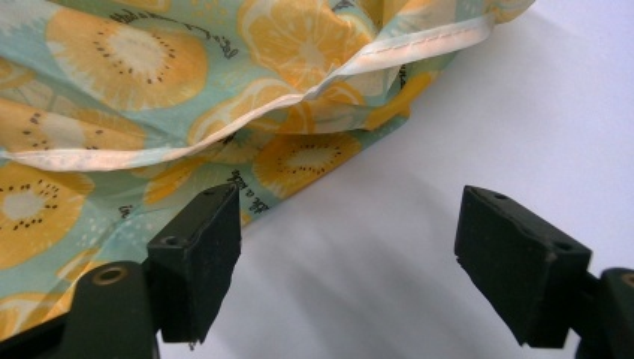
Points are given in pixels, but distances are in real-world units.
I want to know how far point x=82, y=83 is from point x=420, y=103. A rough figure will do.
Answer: It comes to 0.13 m.
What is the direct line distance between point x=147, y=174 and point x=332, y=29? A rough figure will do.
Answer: Looks like 0.09 m.
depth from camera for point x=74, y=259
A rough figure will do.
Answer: About 0.11 m from the camera.
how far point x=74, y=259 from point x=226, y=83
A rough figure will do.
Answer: approx 0.08 m
